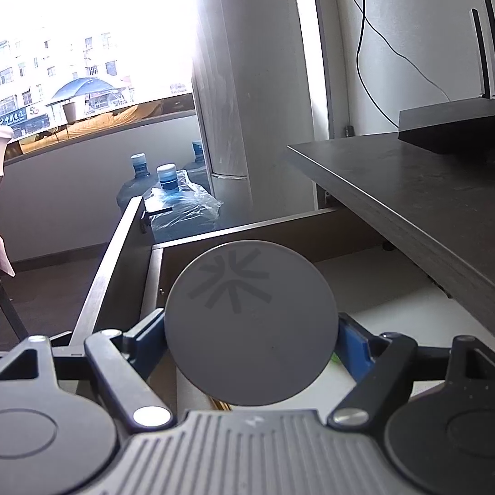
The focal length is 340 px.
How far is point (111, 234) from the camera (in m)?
1.57
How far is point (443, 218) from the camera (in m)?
0.19
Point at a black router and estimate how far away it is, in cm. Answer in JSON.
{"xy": [479, 127], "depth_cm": 25.1}
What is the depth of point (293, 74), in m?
0.92
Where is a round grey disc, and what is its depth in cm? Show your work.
Location: (251, 323)
Opposite edges: (171, 355), (331, 290)
Apparent span = √((331 - 171)² + (355 - 290)²) = 173 px
Real span ≈ 6.7 cm
Distance from the camera = focal length · real span / apparent span = 340 · 6.7 / 173 = 13.2 cm
